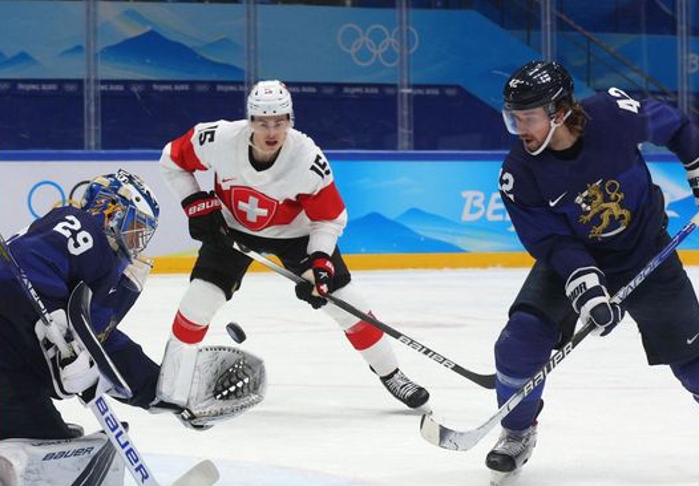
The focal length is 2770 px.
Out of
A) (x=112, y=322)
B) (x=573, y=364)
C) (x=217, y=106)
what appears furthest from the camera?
(x=217, y=106)

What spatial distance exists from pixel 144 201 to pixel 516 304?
3.77 ft

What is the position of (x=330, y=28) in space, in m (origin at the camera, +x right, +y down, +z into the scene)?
(-0.12, -1.38, 17.79)

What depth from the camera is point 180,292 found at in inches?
586

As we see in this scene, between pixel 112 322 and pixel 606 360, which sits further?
pixel 606 360

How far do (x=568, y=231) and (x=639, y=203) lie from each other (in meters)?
0.18

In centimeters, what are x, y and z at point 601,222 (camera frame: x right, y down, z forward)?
(56, -5, 620)

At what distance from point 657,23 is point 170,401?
43.4 feet

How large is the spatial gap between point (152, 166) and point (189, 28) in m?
0.99

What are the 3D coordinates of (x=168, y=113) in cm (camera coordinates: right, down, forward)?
(-114, -81, 1740)

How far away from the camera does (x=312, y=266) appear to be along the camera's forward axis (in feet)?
26.7

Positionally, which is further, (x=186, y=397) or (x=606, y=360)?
(x=606, y=360)

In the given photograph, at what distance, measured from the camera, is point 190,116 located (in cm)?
1741

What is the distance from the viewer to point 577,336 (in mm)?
6248

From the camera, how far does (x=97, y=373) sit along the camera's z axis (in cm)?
508

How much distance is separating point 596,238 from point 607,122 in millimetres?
290

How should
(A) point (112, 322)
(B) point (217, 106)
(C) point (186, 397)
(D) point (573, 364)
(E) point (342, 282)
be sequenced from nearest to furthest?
1. (A) point (112, 322)
2. (C) point (186, 397)
3. (E) point (342, 282)
4. (D) point (573, 364)
5. (B) point (217, 106)

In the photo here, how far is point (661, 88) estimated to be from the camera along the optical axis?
61.3 ft

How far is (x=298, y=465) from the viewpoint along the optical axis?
21.8 feet

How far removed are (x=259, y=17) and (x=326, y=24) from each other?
1.88 feet

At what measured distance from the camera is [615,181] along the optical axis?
20.1ft

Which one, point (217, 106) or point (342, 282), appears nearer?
point (342, 282)

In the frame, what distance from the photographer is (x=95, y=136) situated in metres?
17.0
